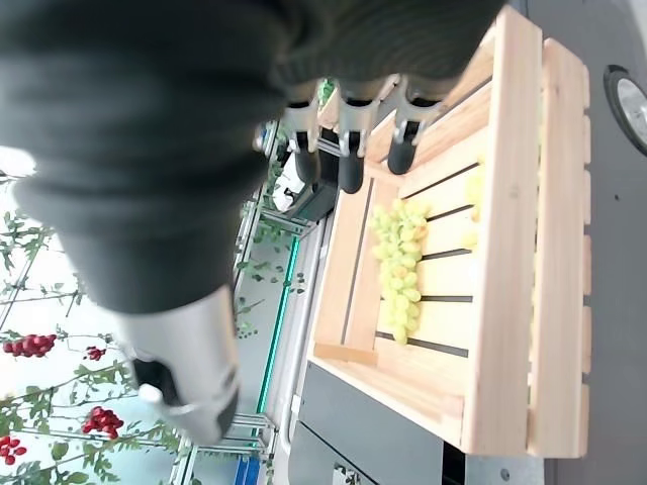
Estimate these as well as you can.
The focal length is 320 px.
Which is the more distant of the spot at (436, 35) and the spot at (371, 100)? the spot at (371, 100)
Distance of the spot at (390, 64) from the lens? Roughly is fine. approximately 9 cm
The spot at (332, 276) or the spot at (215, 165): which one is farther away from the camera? the spot at (332, 276)
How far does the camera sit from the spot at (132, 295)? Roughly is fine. approximately 7 cm
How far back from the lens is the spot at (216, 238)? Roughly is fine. approximately 7 cm
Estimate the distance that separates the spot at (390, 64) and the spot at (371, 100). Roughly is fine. approximately 7 cm
